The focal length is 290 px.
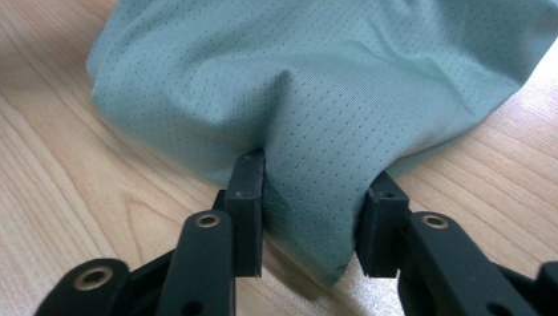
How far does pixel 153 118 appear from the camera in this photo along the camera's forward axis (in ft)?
0.317

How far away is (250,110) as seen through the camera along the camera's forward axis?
0.087 metres

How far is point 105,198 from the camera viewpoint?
0.113 metres

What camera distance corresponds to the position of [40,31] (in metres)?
0.166

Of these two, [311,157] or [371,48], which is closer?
[311,157]

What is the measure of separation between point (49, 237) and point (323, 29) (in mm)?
126

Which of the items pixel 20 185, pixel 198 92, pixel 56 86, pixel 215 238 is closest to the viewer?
pixel 215 238

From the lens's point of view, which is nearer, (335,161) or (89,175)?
(335,161)

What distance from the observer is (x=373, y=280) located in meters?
0.098

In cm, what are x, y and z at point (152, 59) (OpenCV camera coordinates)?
(-4.2, -3.3, 9.5)

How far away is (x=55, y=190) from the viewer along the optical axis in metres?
0.114

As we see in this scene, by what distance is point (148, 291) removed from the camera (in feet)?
0.206

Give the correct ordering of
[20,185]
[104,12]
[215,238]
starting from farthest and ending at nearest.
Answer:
[104,12] → [20,185] → [215,238]

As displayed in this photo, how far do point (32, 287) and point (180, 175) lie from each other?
5.9 cm

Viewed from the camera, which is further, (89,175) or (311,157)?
(89,175)

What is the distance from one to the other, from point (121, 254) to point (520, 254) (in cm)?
14.3

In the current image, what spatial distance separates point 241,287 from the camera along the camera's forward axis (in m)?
0.097

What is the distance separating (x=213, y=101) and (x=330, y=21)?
0.177 ft

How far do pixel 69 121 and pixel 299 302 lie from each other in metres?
0.127

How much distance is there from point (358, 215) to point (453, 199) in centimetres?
6.1

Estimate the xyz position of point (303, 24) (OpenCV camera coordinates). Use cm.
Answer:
(0.9, -4.8, 10.4)

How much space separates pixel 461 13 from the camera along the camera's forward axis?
0.110 metres

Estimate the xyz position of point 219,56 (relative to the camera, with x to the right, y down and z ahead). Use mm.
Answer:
(-20, -35, 99)
